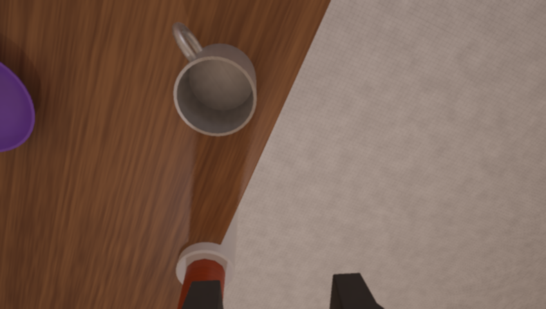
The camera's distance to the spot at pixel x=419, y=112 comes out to 1296 mm.
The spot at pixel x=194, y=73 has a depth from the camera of 400 mm.
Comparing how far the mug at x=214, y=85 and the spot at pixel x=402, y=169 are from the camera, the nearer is the mug at x=214, y=85.
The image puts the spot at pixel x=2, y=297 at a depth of 548 mm.
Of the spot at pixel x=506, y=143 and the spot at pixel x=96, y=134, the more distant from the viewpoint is the spot at pixel x=506, y=143.
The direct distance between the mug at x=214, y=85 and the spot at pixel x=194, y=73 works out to 26 mm.
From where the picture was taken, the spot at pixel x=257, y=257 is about 1580 mm away.
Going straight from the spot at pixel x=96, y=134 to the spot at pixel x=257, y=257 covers 1264 mm.
